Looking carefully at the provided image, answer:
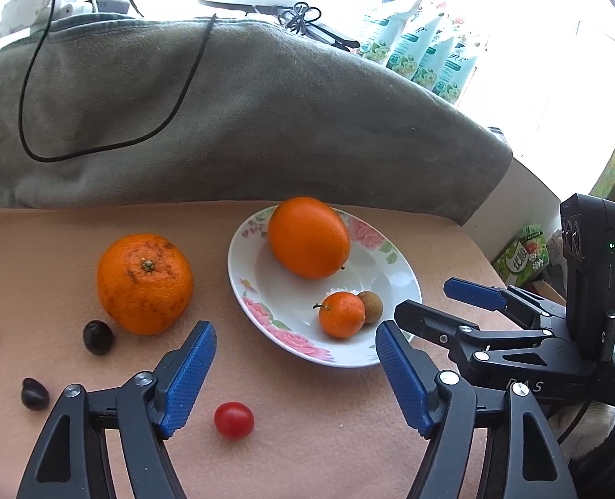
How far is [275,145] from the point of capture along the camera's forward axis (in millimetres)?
229

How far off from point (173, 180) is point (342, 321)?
0.187m

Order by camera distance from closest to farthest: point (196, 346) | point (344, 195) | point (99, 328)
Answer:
1. point (196, 346)
2. point (99, 328)
3. point (344, 195)

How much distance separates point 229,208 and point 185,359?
0.206 m

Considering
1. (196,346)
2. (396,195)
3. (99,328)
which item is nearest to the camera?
(196,346)

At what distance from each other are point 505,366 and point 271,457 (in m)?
0.144

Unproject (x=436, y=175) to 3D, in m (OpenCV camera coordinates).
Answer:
(0.184, -0.105, 0.340)

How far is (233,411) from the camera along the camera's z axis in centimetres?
13.2

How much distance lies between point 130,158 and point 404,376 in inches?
9.72

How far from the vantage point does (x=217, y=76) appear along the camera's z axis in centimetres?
17.7

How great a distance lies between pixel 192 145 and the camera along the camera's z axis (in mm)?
196

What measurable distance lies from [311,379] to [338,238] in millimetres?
113

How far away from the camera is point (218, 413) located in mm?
131

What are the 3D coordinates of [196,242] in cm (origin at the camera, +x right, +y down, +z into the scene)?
(-10.2, -0.6, 23.2)

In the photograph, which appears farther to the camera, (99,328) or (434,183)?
(434,183)

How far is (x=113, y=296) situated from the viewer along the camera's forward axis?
5.22 inches

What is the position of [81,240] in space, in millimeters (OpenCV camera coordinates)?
(-212, -9, 185)

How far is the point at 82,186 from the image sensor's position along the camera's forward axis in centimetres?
18.0

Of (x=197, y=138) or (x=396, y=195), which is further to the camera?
(x=396, y=195)

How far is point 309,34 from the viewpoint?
0.777 feet

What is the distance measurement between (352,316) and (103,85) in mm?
268

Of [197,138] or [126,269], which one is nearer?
[126,269]

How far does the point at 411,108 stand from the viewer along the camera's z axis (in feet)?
0.813
